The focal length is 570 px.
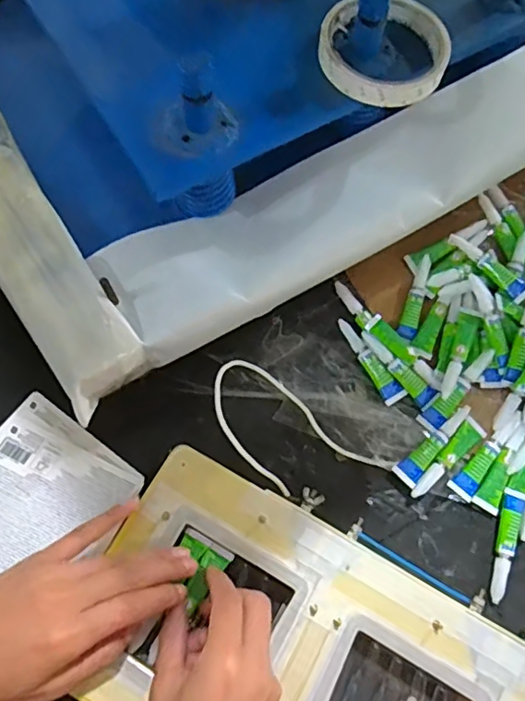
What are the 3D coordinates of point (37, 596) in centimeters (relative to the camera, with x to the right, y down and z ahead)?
(-12.8, 13.9, 33.1)

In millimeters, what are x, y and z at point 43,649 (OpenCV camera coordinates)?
(-119, 162, 317)

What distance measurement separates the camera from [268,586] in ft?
1.300

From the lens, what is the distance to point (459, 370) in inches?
17.87

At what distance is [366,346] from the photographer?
47.2 centimetres

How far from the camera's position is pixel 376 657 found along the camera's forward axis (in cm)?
38.9

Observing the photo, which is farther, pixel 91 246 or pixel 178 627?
pixel 91 246

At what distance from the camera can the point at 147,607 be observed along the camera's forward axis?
344mm

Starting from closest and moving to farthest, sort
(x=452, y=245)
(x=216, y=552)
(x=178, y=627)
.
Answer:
(x=178, y=627) → (x=216, y=552) → (x=452, y=245)

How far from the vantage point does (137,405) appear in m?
0.463

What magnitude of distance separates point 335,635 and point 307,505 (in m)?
0.086

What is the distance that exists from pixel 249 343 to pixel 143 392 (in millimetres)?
96

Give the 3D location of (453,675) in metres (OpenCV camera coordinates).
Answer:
(0.125, 0.212, 0.374)

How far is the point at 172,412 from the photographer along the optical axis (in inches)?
18.12

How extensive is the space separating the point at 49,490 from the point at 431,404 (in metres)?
0.301

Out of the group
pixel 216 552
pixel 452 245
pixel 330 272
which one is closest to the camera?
pixel 216 552

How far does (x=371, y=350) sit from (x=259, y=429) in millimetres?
112

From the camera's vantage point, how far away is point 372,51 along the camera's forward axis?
0.401m

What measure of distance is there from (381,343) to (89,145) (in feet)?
0.925

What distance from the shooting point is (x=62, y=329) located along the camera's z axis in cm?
39.7

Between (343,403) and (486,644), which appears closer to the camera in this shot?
(486,644)

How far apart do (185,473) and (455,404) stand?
8.53 inches
